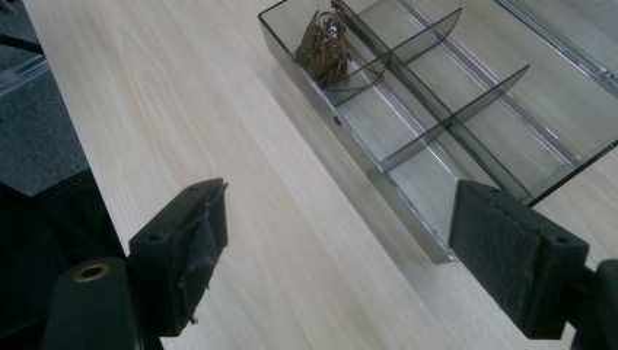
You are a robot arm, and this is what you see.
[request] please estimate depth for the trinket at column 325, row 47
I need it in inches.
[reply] 8.1
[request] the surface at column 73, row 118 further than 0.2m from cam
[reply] yes
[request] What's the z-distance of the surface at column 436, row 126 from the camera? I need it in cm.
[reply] 18.4
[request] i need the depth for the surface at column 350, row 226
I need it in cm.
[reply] 19.4
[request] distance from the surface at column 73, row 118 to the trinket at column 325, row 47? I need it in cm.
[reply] 20.0
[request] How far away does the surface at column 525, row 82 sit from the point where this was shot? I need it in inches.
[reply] 8.4
